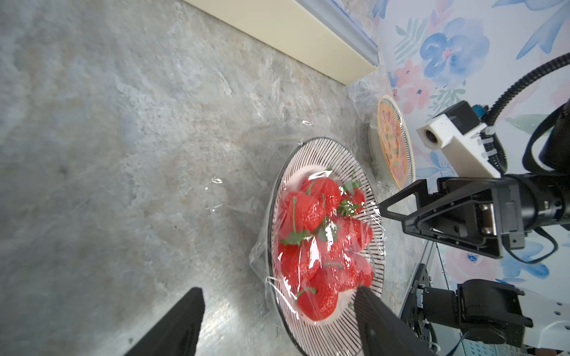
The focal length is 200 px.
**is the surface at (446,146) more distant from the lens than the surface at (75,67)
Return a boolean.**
true

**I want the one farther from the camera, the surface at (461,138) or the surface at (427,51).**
the surface at (427,51)

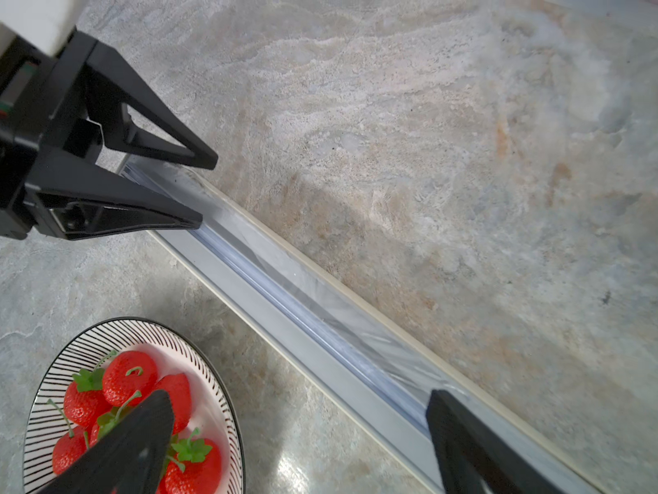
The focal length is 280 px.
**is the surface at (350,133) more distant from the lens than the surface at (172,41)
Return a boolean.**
false

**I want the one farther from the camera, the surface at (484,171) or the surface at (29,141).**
the surface at (484,171)

